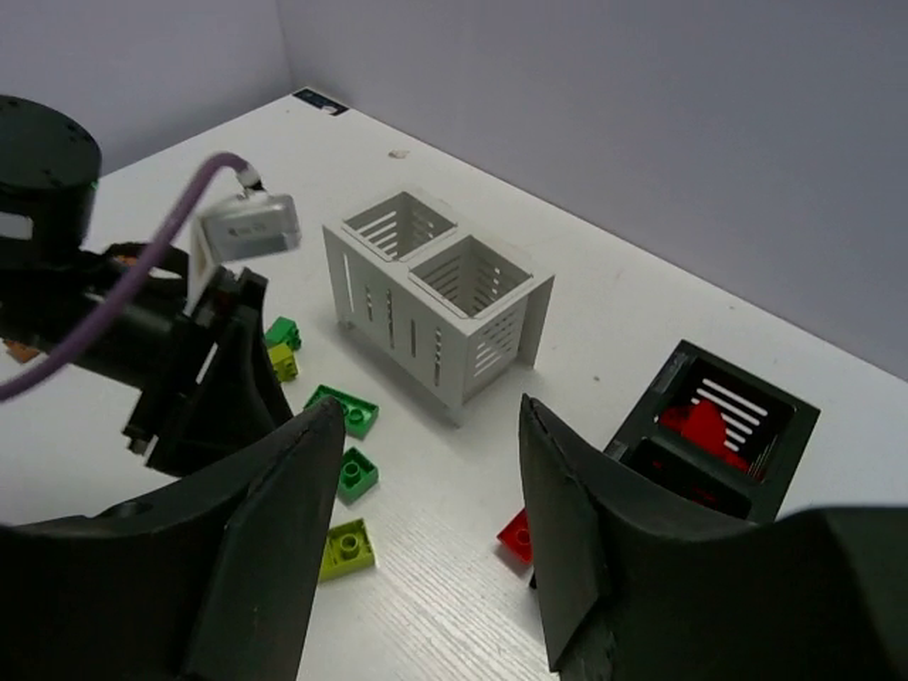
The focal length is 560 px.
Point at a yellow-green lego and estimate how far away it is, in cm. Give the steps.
Position in the image: (285, 361)
Edge pixels: (277, 344), (289, 379)
Span in pixels = sqrt((289 - 277)**2 + (379 - 344)**2) = 37 px
True span ~ 3.6 cm
Depth = focal length * true span / span in pixels = 560 * 3.6 / 37 = 54.5 cm
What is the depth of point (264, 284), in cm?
33.4
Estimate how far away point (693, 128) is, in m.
0.575
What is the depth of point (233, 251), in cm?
27.6
